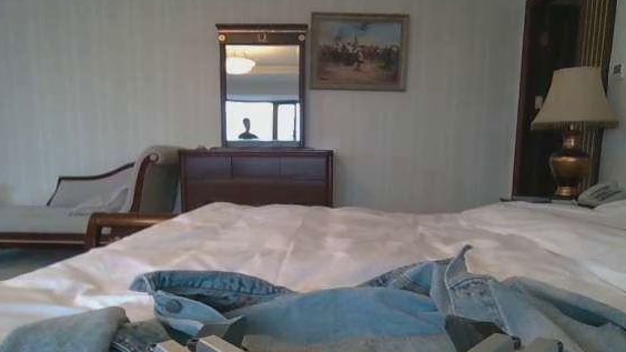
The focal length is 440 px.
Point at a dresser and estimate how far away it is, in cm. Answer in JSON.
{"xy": [251, 177], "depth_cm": 329.8}
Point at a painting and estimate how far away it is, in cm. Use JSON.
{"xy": [360, 49], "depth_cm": 361.1}
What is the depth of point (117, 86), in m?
3.66
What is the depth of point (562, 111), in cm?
234.0
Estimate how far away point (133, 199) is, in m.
3.05
